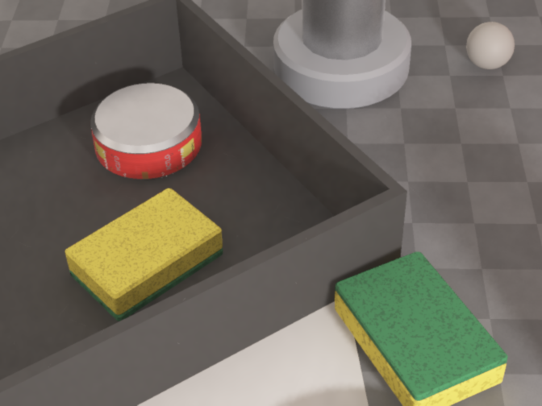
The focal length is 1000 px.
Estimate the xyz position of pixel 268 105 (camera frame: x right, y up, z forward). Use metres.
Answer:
(-0.002, 0.074, 0.756)

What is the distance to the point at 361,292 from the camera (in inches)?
25.57

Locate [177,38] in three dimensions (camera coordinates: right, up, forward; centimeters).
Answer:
(-8.0, 14.1, 85.2)

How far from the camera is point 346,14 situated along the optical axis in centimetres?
79.2

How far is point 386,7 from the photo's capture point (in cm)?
93.9

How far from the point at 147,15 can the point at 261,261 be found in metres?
0.30

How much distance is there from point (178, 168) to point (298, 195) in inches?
3.75

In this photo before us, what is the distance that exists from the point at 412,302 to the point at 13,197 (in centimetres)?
31.8

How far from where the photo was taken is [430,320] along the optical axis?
0.63 metres

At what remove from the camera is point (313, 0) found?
79.5 centimetres

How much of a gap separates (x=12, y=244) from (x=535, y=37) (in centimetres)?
49.2

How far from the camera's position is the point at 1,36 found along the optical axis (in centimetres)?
92.1

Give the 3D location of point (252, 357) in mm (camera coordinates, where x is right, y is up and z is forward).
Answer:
(-12, -100, 646)

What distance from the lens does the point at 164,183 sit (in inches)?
30.17

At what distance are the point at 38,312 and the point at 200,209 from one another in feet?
0.47

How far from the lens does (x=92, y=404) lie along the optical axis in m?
0.59

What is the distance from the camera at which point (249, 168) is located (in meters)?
0.78
